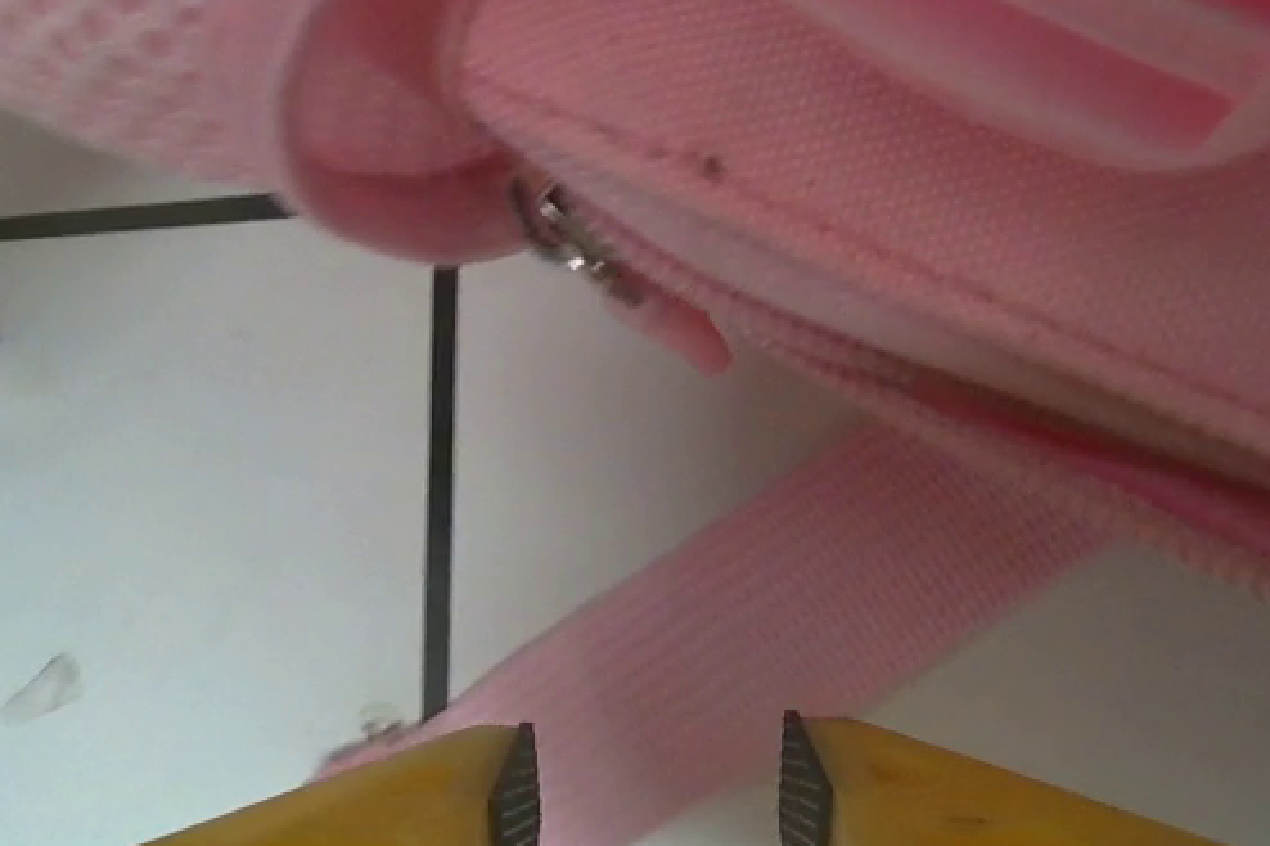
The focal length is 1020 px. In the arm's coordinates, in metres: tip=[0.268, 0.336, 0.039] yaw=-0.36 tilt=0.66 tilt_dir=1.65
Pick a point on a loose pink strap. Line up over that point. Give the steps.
Loose pink strap: pixel (844, 597)
Going straight down, the gripper lands at: (726, 726)
Offset right in the image ≈ 0.014 m
Offset up in the image ≈ 0.015 m
Image right, in the arm's axes = (cos(yaw), sin(yaw)) = (cos(-0.36), sin(-0.36)) = (0.936, -0.352)
Image up, in the arm's axes = (-sin(yaw), cos(yaw)) = (0.352, 0.936)
Move = offset right · image right + offset up · image up = 0.014 · (0.936, -0.352) + 0.015 · (0.352, 0.936) = (0.018, 0.009) m
Target = tip + move = (0.268, 0.336) + (0.018, 0.009) = (0.286, 0.345) m
Length of the move = √(0.018² + 0.009²) = 0.02012 m
Lined up before the move (within 0.02 m)? 0.02012 ≥ 0.02, so no
